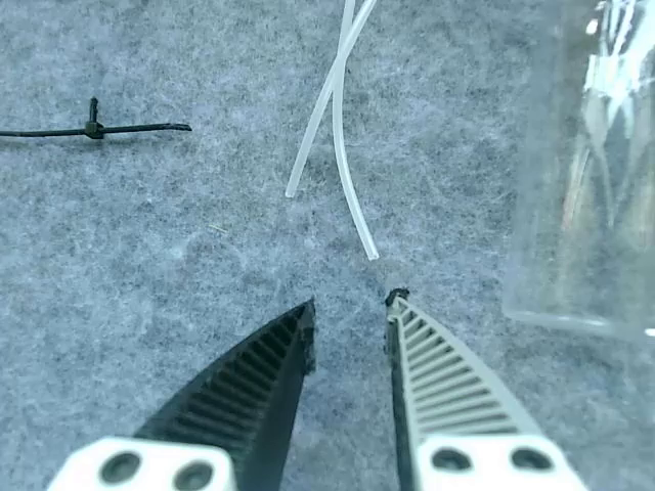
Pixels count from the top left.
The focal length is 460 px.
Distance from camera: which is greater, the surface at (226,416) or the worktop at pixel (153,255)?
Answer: the worktop at pixel (153,255)
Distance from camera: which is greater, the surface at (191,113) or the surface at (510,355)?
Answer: the surface at (191,113)
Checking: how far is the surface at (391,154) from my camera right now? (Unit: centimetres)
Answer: approximately 13.9 centimeters
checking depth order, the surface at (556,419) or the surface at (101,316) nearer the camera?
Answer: the surface at (556,419)
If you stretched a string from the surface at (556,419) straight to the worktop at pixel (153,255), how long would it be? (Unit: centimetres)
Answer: approximately 12.8 centimeters
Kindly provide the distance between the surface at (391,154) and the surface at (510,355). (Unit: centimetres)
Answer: approximately 6.7 centimeters
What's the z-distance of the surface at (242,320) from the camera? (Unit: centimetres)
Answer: approximately 14.3 centimeters
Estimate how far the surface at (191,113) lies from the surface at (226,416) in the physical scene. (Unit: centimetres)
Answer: approximately 10.1 centimeters
